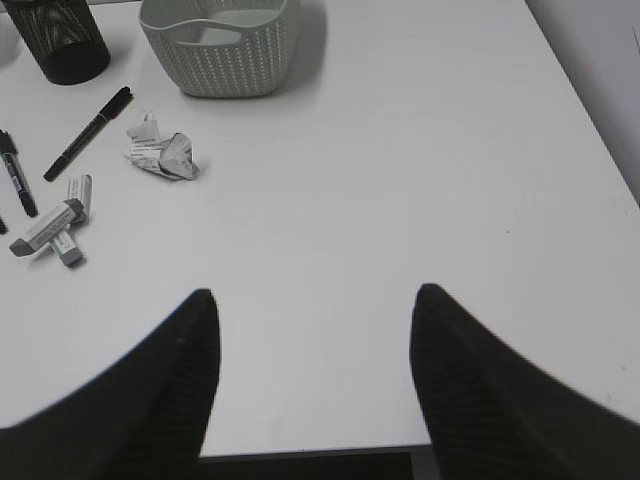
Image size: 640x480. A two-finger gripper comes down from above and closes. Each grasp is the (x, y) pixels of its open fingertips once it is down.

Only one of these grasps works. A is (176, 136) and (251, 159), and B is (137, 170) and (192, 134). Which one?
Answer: B

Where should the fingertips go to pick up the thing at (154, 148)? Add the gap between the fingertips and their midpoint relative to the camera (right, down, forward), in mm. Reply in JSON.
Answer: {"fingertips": [[123, 144], [204, 155]], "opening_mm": 86, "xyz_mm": [-155, -70, 481]}

